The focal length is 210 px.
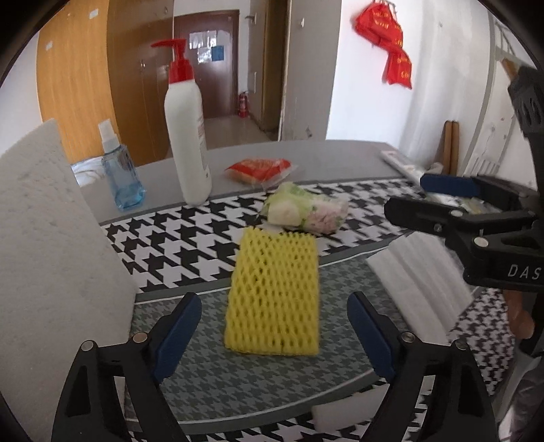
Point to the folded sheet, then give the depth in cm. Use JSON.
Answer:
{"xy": [418, 286], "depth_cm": 16.6}

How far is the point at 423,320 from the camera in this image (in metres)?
0.14

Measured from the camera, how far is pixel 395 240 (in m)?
0.21

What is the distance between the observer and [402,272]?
0.18 meters

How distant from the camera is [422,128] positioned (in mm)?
1284

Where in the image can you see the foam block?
(44, 238)

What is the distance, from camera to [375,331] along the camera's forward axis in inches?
2.89

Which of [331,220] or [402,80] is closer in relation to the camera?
[331,220]

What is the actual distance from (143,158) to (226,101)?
2.35 m

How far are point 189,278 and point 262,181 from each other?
5.95 inches

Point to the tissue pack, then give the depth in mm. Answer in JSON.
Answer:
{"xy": [306, 213], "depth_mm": 204}

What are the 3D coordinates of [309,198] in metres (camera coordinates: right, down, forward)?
(0.036, -0.039, 0.207)

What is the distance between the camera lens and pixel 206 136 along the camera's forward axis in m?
2.43

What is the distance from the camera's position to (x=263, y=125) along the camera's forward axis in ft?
8.02

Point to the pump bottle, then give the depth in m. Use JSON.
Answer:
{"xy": [187, 136], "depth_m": 0.183}

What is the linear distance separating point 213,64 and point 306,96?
2382mm

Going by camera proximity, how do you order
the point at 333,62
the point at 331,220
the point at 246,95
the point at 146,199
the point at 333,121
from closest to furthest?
1. the point at 331,220
2. the point at 146,199
3. the point at 333,62
4. the point at 333,121
5. the point at 246,95

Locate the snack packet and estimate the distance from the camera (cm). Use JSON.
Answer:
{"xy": [260, 168], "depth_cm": 26.8}

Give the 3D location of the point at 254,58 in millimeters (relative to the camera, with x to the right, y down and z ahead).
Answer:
(-262, -2496, 2128)

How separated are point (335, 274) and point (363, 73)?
53.18 inches

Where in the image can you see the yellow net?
(274,296)

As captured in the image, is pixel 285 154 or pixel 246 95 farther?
pixel 246 95

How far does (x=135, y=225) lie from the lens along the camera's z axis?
0.22m
